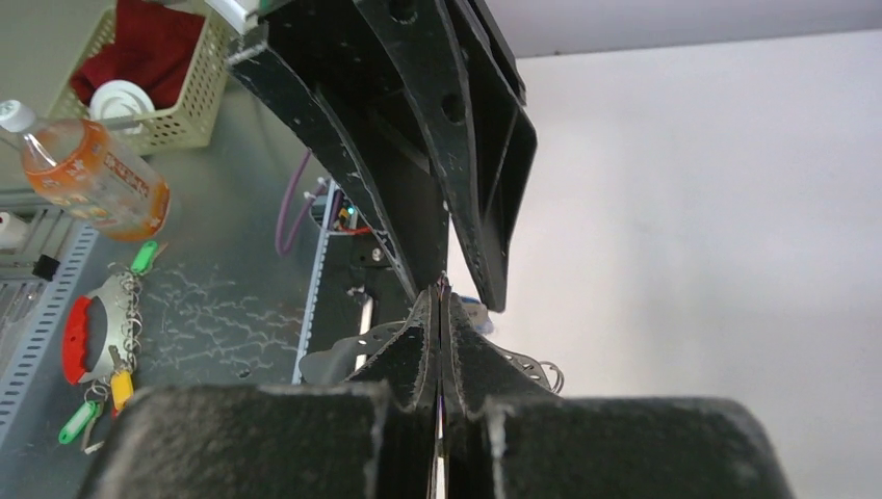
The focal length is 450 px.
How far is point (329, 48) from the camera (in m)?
0.145
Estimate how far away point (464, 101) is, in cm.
13.9
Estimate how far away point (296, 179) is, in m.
0.612
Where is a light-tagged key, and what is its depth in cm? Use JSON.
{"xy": [121, 379], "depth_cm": 50.6}
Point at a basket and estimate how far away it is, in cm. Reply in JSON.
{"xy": [179, 127], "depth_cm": 63.3}
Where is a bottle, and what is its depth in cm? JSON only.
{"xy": [86, 172], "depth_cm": 49.6}
